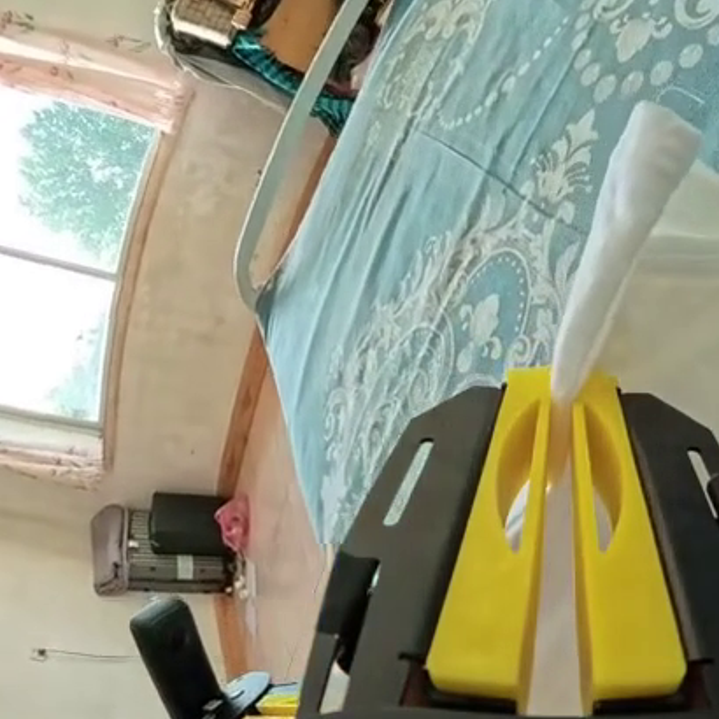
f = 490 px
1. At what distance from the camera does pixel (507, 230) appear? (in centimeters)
37.9
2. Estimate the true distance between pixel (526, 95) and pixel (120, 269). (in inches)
135.5
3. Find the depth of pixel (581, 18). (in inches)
13.7
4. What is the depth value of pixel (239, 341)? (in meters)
3.801
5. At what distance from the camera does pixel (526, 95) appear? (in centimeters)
39.4
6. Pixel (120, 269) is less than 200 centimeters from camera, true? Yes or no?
No
